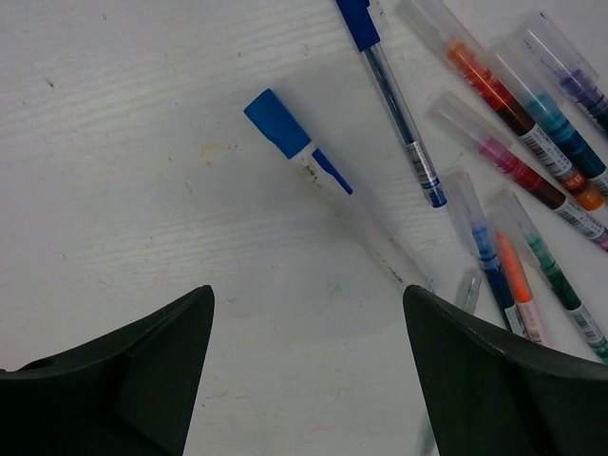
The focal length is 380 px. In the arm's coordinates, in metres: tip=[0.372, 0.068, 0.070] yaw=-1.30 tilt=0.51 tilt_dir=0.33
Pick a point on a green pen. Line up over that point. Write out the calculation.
Green pen: at (511, 218)
Going straight down, the gripper lands at: (312, 228)
Gap right in the image ~ 0.105 m
Gap up in the image ~ 0.008 m
Image right, in the arm's axes = (cos(yaw), sin(yaw)) = (cos(-1.30), sin(-1.30)) = (0.267, -0.964)
Image up, in the arm's axes = (-sin(yaw), cos(yaw)) = (0.964, 0.267)
Move = gap right * image right + gap up * image up = 0.105 * (0.267, -0.964) + 0.008 * (0.964, 0.267) = (0.036, -0.099) m
Goal = tip + move = (0.372, 0.068) + (0.036, -0.099) = (0.408, -0.031) m
Length of the move = sqrt(0.036**2 + (-0.099)**2) = 0.105 m
Already lined up (within 0.02 m)? 0.105 >= 0.02, so no
